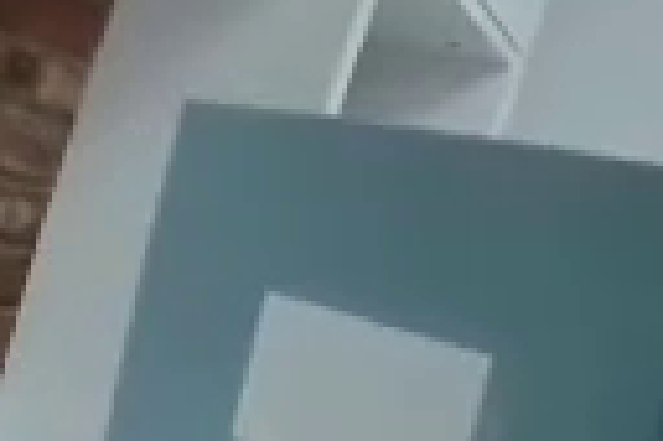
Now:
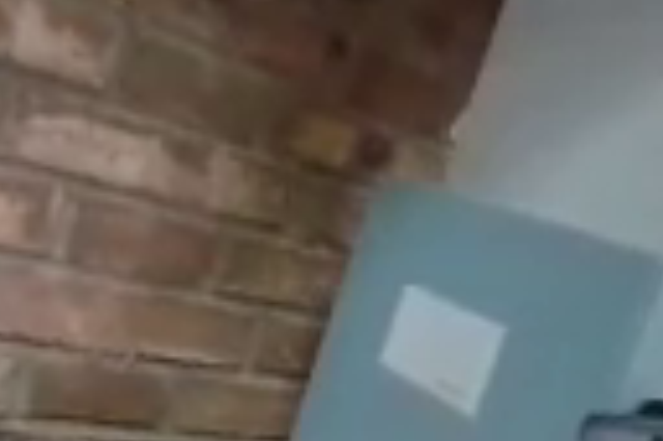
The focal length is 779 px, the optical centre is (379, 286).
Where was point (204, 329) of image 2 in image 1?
out of view
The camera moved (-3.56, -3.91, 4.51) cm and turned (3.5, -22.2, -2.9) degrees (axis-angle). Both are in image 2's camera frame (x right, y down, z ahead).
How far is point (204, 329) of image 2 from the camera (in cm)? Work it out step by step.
Match in image 1: out of view, so can't triangulate
Depth ≈ 60.0 cm
